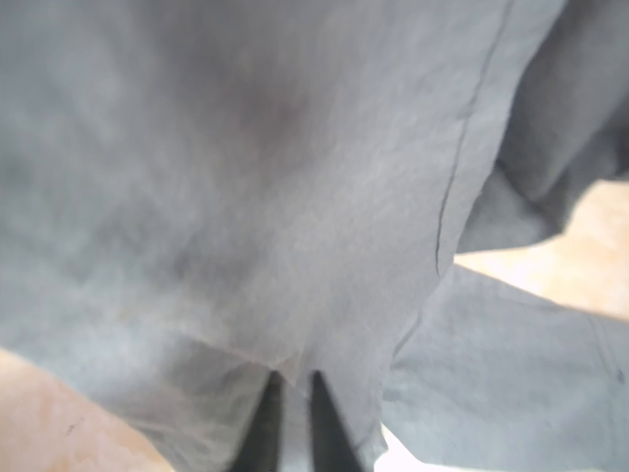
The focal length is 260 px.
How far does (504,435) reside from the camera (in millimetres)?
195

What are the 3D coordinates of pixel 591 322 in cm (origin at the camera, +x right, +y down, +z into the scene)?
(20.7, 6.1, 21.6)

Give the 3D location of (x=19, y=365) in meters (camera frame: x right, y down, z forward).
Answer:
(-0.274, 0.112, 0.221)

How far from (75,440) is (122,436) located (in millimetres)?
42

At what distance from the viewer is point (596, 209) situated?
244 mm

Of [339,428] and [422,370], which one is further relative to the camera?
[422,370]

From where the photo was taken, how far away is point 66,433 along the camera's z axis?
20.2 cm

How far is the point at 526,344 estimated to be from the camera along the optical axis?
0.213 meters

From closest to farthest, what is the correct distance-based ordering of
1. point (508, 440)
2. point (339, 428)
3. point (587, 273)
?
point (339, 428) < point (508, 440) < point (587, 273)

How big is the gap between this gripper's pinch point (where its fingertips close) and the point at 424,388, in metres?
0.154

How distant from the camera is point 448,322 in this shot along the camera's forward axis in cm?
22.0

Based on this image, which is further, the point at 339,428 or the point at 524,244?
the point at 524,244

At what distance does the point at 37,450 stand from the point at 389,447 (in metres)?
0.285

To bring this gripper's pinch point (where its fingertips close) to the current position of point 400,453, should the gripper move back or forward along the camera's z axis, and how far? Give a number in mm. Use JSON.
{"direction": "forward", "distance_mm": 99}

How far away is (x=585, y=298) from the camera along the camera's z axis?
8.75 inches

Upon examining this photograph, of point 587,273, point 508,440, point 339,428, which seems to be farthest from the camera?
point 587,273

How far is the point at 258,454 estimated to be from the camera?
59mm

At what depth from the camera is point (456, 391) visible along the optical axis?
204mm

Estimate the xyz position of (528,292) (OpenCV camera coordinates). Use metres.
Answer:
(0.170, 0.042, 0.225)

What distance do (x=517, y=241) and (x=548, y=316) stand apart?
0.057m

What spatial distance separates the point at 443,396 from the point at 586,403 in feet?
0.309

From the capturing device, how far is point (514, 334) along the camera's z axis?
0.215 metres

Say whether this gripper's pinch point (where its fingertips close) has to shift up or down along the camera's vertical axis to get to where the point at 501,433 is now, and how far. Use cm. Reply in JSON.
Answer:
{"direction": "down", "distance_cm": 7.8}

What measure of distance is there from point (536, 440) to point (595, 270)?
0.132 m

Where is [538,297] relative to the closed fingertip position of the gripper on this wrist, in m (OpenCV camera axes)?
(0.185, -0.006, 0.130)

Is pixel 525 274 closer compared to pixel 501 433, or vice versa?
pixel 501 433

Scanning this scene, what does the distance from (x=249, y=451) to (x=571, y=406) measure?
0.248 m
